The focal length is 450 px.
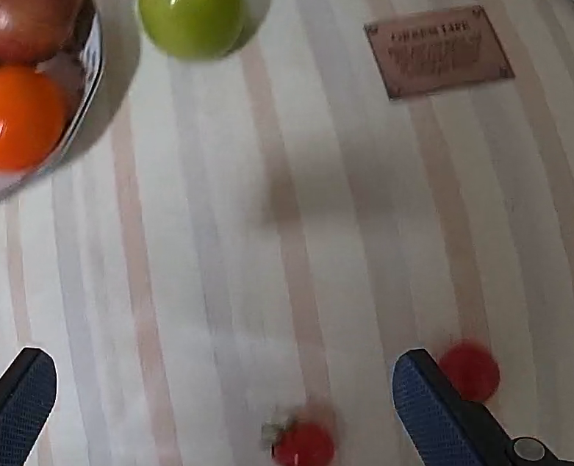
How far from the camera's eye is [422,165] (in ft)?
0.695

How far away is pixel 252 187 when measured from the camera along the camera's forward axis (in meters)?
0.223

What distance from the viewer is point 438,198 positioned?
0.685 feet

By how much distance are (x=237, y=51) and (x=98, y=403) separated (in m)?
0.208

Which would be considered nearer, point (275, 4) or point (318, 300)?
point (318, 300)

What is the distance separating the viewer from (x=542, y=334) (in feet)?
0.629

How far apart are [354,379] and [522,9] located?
0.724ft

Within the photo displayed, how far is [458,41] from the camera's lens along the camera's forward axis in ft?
0.712

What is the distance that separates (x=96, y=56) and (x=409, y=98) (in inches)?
6.60

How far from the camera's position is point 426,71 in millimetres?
218

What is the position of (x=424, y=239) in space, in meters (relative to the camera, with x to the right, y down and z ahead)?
(0.065, 0.003, 0.207)

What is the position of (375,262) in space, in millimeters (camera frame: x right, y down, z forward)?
(41, 13, 210)

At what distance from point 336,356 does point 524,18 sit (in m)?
0.210

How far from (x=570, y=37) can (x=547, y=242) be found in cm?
12.2

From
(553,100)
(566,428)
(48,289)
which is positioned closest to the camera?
(566,428)

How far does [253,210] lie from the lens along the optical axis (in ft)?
0.727

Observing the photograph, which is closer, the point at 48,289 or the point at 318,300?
the point at 318,300

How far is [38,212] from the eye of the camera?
0.242 metres

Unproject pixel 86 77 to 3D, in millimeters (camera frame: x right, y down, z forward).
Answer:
(-112, -89, 229)

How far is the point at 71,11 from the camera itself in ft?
0.668

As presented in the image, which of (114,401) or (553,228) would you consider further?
(114,401)

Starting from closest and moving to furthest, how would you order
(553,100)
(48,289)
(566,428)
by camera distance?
(566,428) → (553,100) → (48,289)

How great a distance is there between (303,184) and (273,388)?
0.324ft
